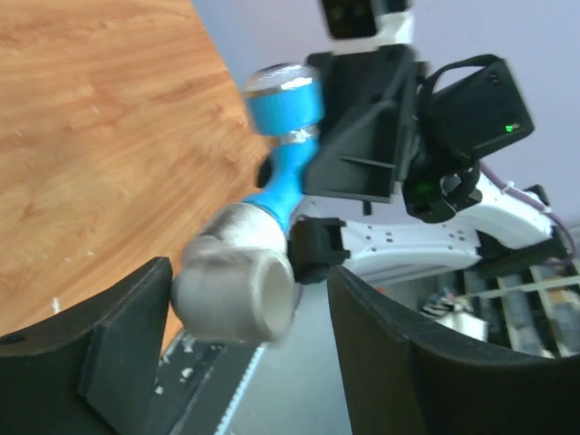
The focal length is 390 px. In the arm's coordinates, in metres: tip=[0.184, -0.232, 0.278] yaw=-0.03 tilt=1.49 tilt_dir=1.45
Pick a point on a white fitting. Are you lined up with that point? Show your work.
White fitting: at (234, 281)
Spot straight below the gripper: (248, 270)
Error right in the picture ≈ -0.011 m
Error up in the picture ≈ -0.009 m
Picture right, in the arm's axes = (cos(yaw), sin(yaw)) = (cos(-0.03), sin(-0.03)) = (1.000, -0.030)
Picture up, in the arm's axes = (-sin(yaw), cos(yaw)) = (0.030, 1.000)
Move = error right × picture right + error up × picture up = -0.011 × (1.000, -0.030) + (-0.009) × (0.030, 1.000) = (-0.011, -0.009) m
Target = tip + move = (0.184, -0.232) + (-0.011, -0.009) = (0.173, -0.241) m
Distance to move = √((-0.011)² + (-0.009)²) = 0.014 m
Lined up (within 0.02 m)? 0.014 < 0.02, so yes
